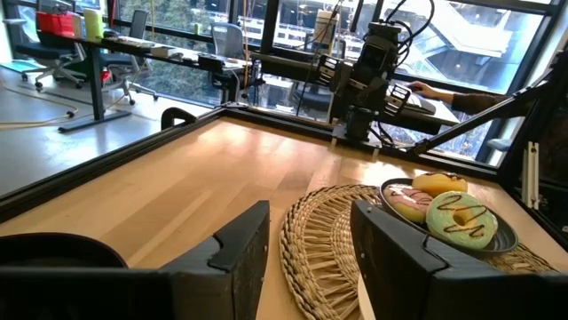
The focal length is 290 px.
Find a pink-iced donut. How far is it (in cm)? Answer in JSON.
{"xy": [406, 199], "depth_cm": 42.4}
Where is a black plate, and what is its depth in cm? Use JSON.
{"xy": [503, 243], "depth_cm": 39.0}
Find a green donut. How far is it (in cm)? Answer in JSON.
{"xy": [460, 219], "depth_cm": 38.3}
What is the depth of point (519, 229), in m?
0.49
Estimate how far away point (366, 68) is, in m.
0.55
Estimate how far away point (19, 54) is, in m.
3.70
